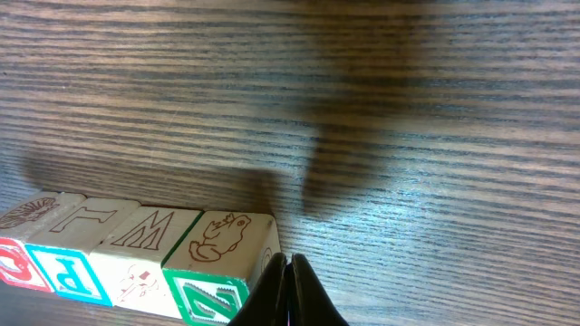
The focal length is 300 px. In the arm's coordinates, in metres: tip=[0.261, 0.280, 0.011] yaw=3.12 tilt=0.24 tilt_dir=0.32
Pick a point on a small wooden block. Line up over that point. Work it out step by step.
Small wooden block: pixel (61, 244)
Spot straight below the gripper: (299, 228)
Offset right in the picture ≈ -0.082 m
Offset up in the picture ≈ -0.001 m
Picture right, in the arm's axes = (cos(yaw), sin(yaw)) = (cos(3.12), sin(3.12)) = (-1.000, 0.022)
Picture up, in the arm's axes = (-sin(yaw), cos(yaw)) = (-0.022, -1.000)
Move = offset right · picture right + offset up · picture up = -0.082 · (-1.000, 0.022) + (-0.001) · (-0.022, -1.000) = (0.082, -0.001) m
Goal = tip + move = (0.261, 0.280) + (0.082, -0.001) = (0.343, 0.279) m
Length of the move = √(0.082² + (-0.001)²) = 0.082 m
Lined up already (within 0.02 m)? 0.082 ≥ 0.02, so no
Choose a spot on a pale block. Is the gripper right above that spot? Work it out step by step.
Pale block: pixel (128, 258)
Spot straight below the gripper: (299, 228)
Offset right in the picture ≈ -0.053 m
Offset up in the picture ≈ 0.000 m
Picture right, in the arm's axes = (cos(yaw), sin(yaw)) = (cos(3.12), sin(3.12)) = (-1.000, 0.022)
Picture up, in the arm's axes = (-sin(yaw), cos(yaw)) = (-0.022, -1.000)
Move = offset right · picture right + offset up · picture up = -0.053 · (-1.000, 0.022) + 0.000 · (-0.022, -1.000) = (0.053, -0.001) m
Goal = tip + move = (0.261, 0.280) + (0.053, -0.001) = (0.314, 0.279) m
Length of the move = √(0.053² + (-0.001)²) = 0.053 m
Lined up (within 0.02 m)? 0.053 ≥ 0.02, so no
